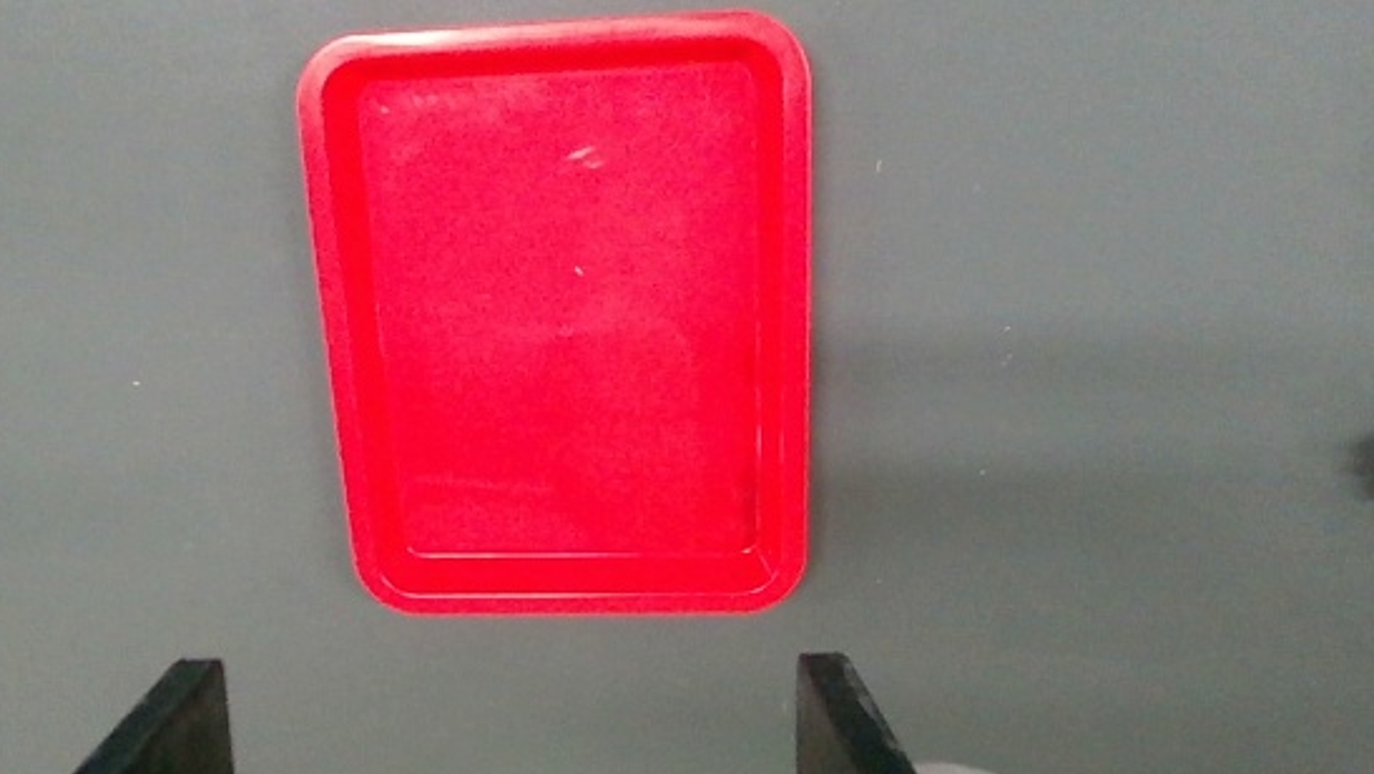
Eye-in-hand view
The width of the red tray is 265 millimeters.
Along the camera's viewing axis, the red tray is 535 millimeters out.
